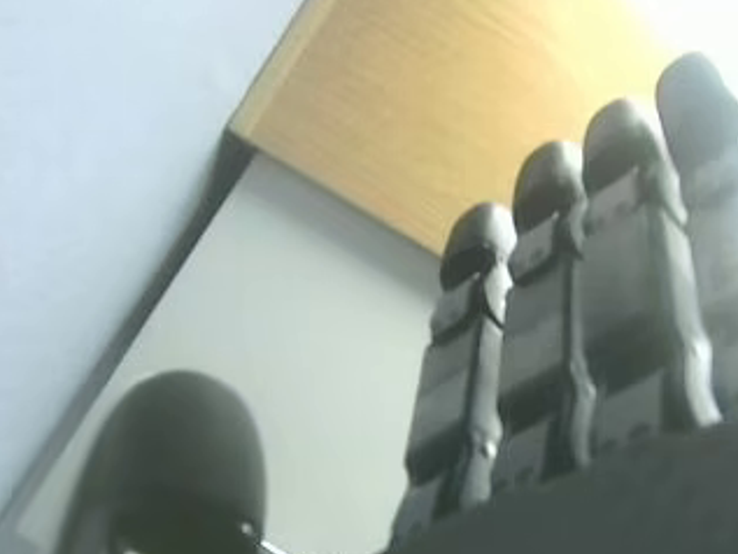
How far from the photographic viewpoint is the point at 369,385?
0.46 meters

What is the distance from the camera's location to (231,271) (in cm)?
48.1

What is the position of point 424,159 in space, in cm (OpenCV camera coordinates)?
(3.3, -6.6, 44.9)

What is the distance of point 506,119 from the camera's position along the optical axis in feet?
1.47

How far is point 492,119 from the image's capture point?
448 millimetres

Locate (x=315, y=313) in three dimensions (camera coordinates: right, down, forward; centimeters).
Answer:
(-3.1, 2.2, 46.9)

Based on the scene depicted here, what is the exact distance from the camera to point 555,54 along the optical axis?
1.492ft

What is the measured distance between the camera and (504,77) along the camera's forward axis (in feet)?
1.49

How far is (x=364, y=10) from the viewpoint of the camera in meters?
0.48

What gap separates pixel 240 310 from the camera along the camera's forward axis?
1.568ft

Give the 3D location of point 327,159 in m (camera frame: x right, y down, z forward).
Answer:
(-0.022, -0.065, 0.459)

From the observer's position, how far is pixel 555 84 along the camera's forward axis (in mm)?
449
